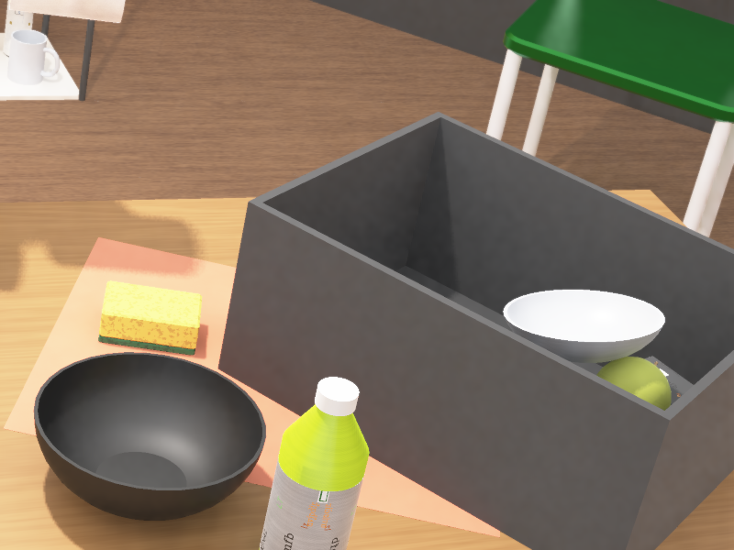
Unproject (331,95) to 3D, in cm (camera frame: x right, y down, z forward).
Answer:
(-7.6, -38.7, 381.8)

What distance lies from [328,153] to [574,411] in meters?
2.260

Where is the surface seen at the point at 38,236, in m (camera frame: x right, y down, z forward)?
(-0.314, -0.037, 1.693)

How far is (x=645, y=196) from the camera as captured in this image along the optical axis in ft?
6.655

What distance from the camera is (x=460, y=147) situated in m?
1.691

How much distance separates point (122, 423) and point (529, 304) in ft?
1.165

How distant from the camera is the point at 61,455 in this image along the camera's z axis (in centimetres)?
130.4

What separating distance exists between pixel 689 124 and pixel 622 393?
110.58 inches

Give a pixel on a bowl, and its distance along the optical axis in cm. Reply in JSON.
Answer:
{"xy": [584, 324], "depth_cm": 150.2}

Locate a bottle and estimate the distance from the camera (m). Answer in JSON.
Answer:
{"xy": [318, 474], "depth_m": 1.263}

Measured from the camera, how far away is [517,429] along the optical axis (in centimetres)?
139.1

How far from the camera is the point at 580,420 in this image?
4.442 feet

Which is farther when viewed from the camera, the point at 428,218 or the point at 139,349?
the point at 428,218

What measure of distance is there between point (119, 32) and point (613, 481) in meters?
2.726

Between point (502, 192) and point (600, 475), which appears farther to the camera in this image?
point (502, 192)

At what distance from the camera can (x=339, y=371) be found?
1.477 meters

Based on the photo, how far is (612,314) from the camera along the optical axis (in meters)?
1.501

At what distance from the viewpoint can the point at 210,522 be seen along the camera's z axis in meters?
1.373

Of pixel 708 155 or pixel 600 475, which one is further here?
pixel 708 155
